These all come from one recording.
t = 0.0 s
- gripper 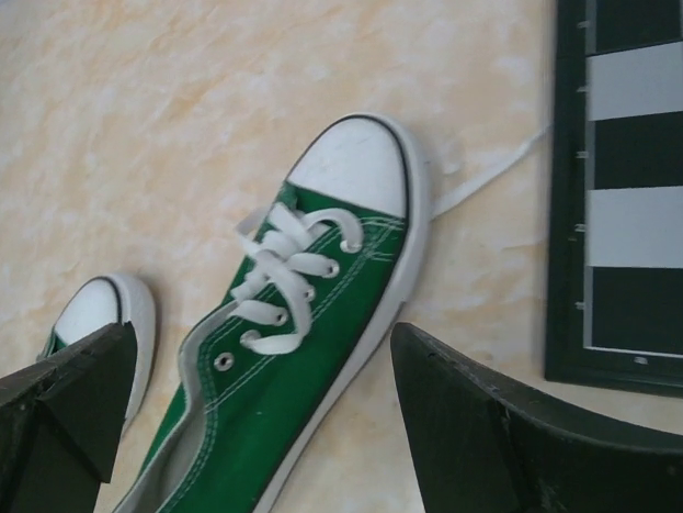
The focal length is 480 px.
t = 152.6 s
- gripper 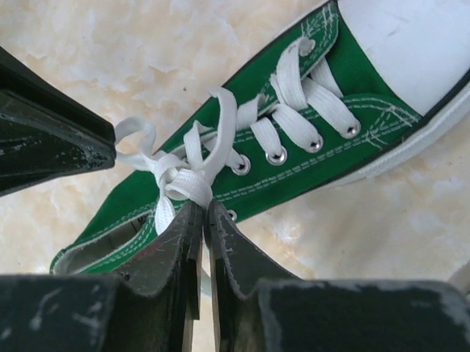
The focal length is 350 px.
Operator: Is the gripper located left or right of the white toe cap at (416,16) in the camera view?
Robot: left
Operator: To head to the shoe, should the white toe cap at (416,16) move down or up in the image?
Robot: down
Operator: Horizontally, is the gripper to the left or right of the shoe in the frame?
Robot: left
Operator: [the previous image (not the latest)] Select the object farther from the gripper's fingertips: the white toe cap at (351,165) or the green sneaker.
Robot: the white toe cap
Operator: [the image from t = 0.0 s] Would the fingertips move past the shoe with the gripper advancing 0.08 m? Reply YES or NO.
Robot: NO
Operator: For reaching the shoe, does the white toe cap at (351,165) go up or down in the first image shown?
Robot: down
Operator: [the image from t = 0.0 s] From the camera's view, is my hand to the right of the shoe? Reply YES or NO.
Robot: YES
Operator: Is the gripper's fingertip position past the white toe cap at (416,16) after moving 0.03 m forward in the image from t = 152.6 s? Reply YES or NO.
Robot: NO
